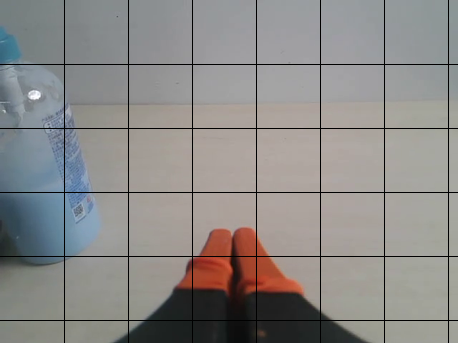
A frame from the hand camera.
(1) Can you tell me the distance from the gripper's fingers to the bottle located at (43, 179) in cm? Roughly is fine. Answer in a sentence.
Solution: I estimate 25 cm.
